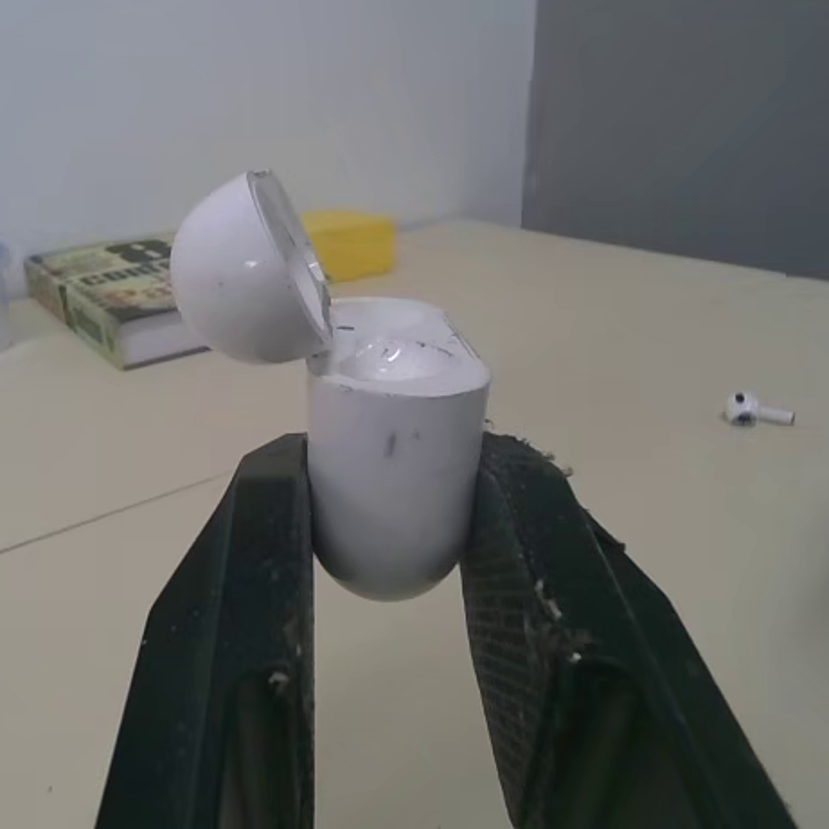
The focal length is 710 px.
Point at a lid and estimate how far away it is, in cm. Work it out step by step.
Location: (247, 279)
Endpoints: (212, 194), (279, 363)
Size in pixels = sqrt((279 - 212)^2 + (363 - 194)^2) = 182 px
Actual size: about 1.9 cm
Depth = focal length * actual size / size in pixels = 710 * 1.9 / 182 = 7.4 cm
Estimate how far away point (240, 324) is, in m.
0.07
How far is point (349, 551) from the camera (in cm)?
8.0
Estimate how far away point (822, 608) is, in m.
0.23
